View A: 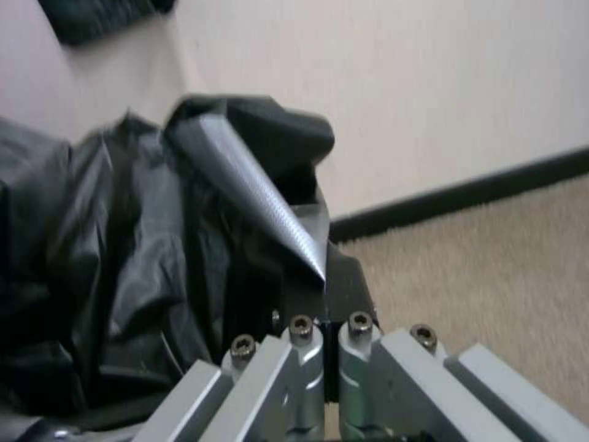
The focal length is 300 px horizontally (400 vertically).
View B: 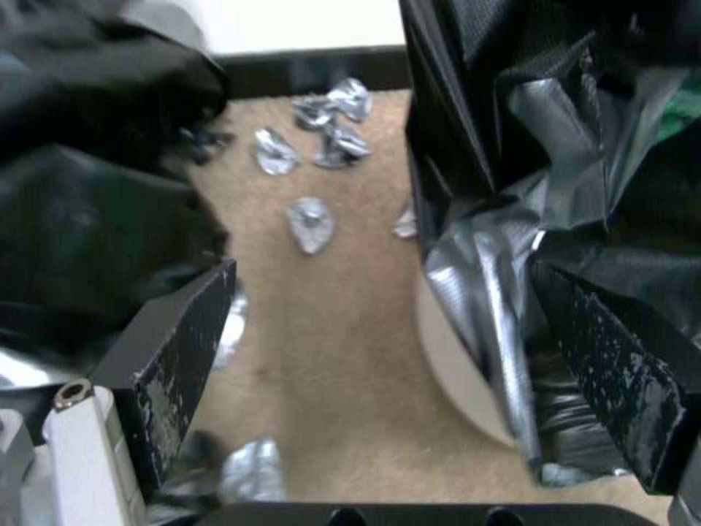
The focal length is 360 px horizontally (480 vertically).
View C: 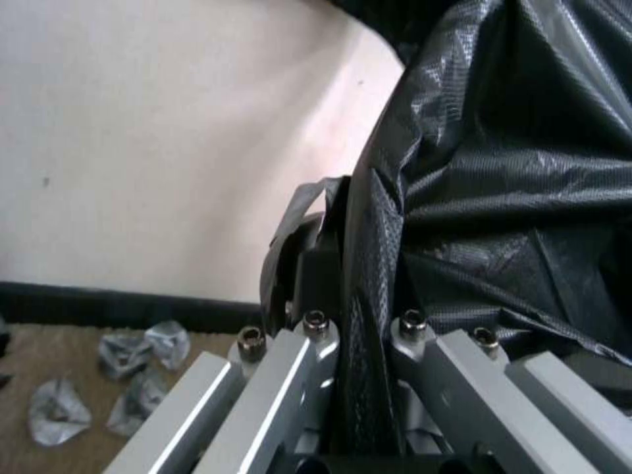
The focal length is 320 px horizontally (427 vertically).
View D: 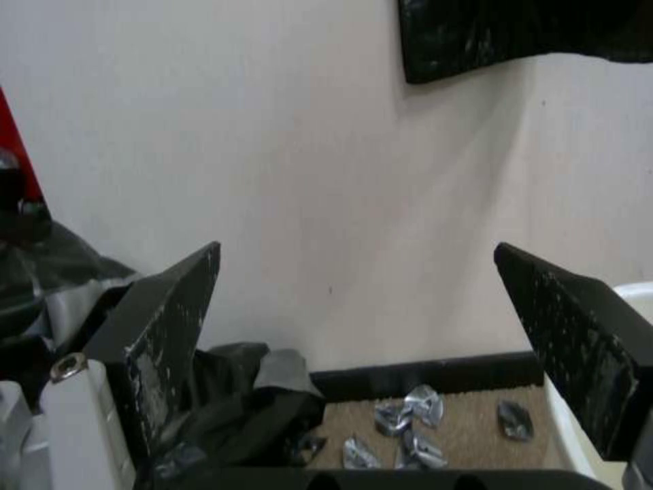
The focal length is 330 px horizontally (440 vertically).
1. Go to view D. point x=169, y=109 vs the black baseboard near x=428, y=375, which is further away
the black baseboard near x=428, y=375
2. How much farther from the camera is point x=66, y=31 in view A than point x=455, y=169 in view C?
266mm
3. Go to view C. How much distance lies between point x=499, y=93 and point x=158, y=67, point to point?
269mm
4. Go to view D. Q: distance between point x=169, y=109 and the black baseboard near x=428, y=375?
476mm
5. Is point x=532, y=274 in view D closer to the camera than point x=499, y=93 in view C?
yes
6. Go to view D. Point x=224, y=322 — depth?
506mm
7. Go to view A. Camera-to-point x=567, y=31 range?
523mm
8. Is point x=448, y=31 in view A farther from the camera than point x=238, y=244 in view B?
yes
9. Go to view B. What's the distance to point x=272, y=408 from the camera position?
325mm
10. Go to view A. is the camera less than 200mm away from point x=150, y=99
no
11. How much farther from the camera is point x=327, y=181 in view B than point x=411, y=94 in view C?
320mm
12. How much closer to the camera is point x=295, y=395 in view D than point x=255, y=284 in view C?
65mm
